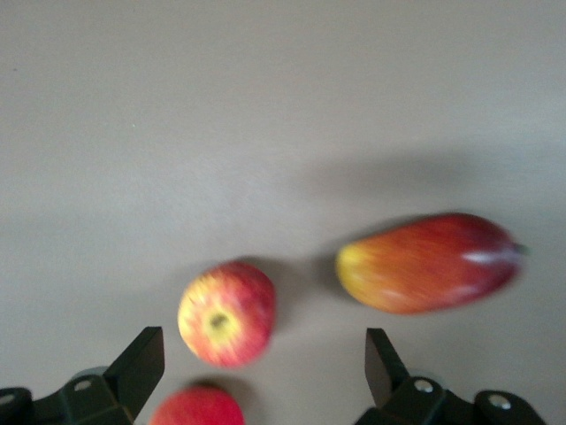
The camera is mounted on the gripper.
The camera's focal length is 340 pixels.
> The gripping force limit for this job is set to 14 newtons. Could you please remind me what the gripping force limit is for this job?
The gripping force limit is 14 newtons.
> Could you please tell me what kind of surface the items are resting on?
They are resting on a plain, smooth, light grey surface.
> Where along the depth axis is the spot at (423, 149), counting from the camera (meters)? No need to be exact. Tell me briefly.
I'd say 0.27 m.
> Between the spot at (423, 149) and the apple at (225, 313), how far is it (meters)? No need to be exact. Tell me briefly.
0.19 m or so.
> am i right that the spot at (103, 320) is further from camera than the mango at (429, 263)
Yep
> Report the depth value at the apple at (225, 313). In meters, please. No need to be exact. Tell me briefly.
Roughly 0.23 m from the viewpoint.
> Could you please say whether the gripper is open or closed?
It is open.
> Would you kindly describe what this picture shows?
The picture shows some red and yellow fruit, including what look like two apples and a mango, with two black gripper fingers at the bottom edge.
